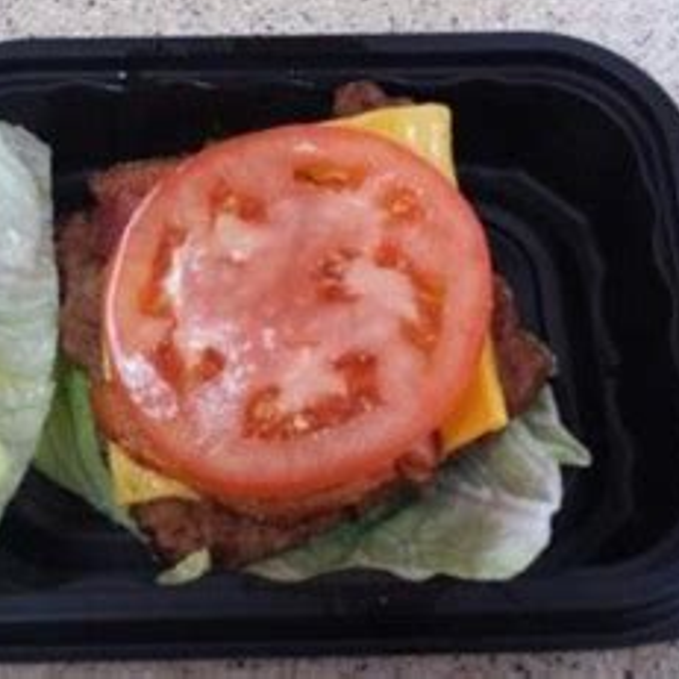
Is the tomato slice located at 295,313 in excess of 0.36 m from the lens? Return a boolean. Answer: True
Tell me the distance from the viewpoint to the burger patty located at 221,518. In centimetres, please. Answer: That's 46.0 cm.
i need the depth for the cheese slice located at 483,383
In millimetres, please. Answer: That's 461 mm.
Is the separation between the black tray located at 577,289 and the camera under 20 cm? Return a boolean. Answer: False
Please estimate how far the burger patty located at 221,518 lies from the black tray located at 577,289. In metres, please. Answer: I get 0.115 m.
